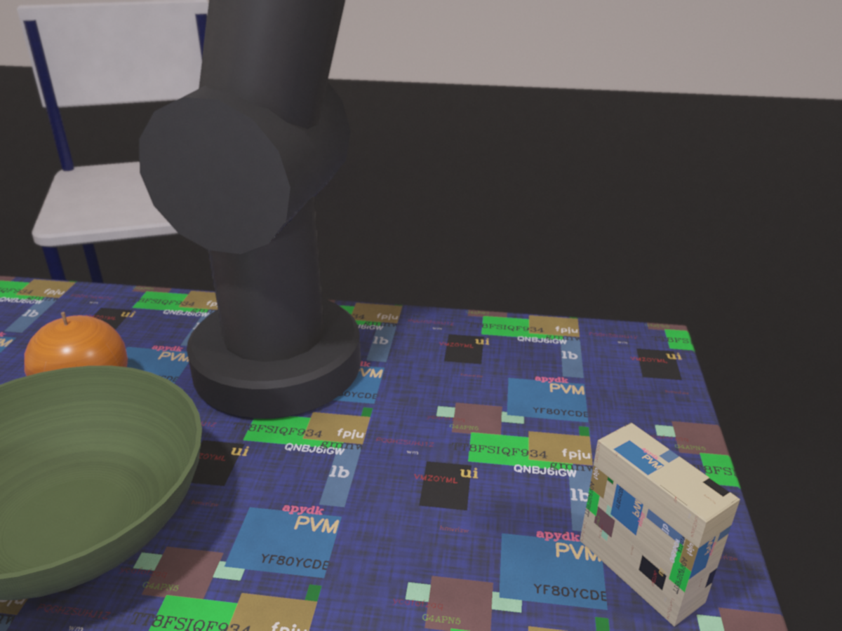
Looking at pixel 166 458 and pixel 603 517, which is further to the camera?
pixel 166 458

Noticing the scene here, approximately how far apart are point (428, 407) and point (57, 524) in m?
0.26

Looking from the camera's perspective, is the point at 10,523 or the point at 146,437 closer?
the point at 10,523

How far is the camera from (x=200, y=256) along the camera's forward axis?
2459 millimetres

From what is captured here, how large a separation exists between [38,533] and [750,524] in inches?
17.38

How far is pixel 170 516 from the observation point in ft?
1.36

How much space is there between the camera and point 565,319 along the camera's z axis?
665mm

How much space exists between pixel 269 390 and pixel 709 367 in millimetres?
1665

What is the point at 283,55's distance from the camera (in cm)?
42.6

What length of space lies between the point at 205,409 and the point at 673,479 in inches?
13.45

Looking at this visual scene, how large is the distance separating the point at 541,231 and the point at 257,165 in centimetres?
227.9

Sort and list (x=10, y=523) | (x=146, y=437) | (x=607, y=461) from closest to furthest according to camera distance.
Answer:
(x=607, y=461) < (x=10, y=523) < (x=146, y=437)

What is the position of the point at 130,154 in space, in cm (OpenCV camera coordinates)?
(-130.6, -72.5, 329.2)

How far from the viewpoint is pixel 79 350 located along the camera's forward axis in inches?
20.48

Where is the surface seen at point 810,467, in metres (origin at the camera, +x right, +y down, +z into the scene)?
(0.866, 0.337, 1.623)

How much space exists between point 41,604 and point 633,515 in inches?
13.08

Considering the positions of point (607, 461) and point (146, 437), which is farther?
point (146, 437)

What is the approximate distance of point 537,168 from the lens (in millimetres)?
3180

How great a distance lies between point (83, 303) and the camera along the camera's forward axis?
0.68 m

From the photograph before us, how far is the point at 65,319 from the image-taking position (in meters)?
0.53

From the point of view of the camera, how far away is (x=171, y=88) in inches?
72.09

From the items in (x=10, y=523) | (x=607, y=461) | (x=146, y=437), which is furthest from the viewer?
(x=146, y=437)

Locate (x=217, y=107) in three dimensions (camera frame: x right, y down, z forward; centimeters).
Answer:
(-11.9, -12.2, 42.8)
